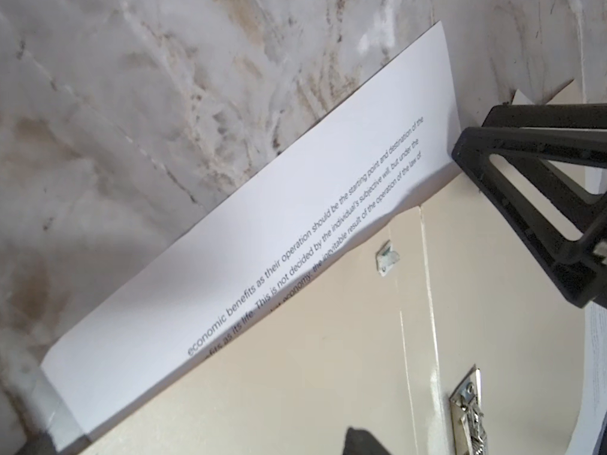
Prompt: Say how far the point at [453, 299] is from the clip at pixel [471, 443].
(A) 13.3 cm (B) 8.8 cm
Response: (B) 8.8 cm

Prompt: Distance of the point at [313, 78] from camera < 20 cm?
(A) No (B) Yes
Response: (B) Yes

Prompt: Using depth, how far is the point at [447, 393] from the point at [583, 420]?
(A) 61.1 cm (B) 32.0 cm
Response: (B) 32.0 cm

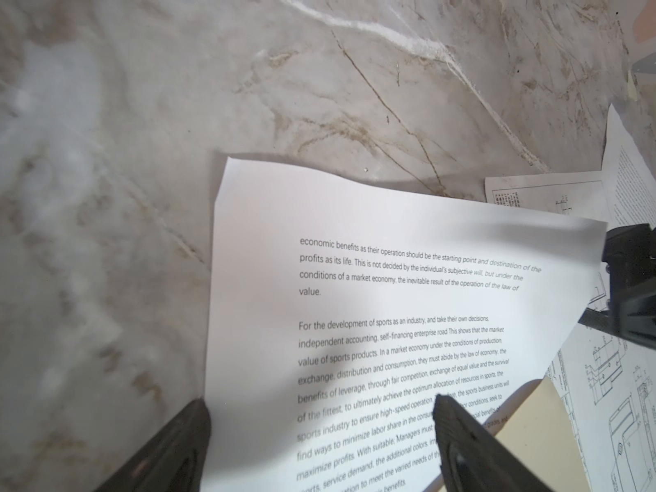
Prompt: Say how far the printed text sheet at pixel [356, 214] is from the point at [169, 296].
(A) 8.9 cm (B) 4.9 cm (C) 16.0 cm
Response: (A) 8.9 cm

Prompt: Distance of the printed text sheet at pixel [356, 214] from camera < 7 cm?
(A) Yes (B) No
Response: (B) No

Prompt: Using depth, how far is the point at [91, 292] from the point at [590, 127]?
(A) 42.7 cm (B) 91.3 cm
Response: (A) 42.7 cm

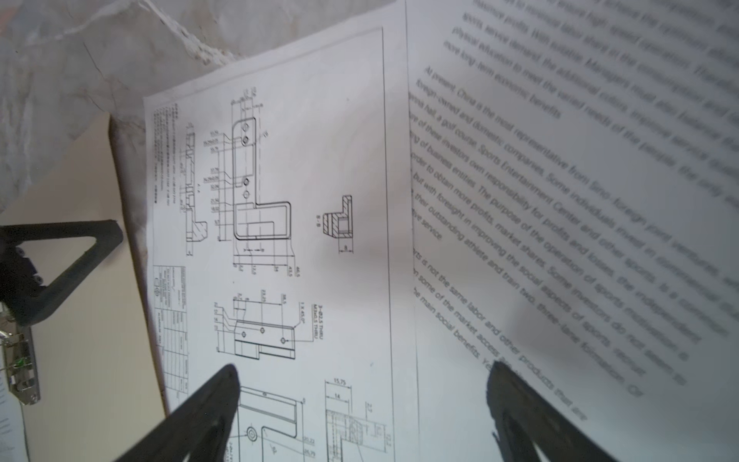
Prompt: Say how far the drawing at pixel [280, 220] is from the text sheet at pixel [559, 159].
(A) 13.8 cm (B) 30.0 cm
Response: (A) 13.8 cm

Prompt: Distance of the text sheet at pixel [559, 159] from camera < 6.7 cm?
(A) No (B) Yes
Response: (A) No

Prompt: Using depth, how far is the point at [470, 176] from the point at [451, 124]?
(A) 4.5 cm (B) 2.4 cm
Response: (B) 2.4 cm

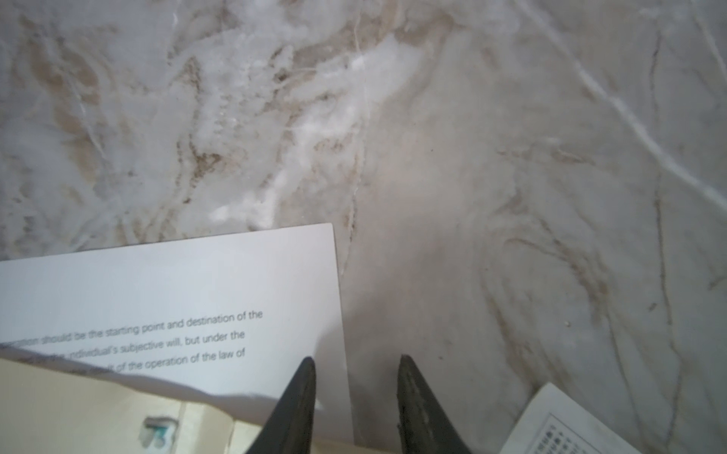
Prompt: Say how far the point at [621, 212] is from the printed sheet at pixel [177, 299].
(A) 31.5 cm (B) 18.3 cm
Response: (B) 18.3 cm

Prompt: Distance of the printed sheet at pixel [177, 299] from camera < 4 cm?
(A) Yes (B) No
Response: (B) No

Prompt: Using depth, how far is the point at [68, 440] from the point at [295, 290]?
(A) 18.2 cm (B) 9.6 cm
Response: (B) 9.6 cm

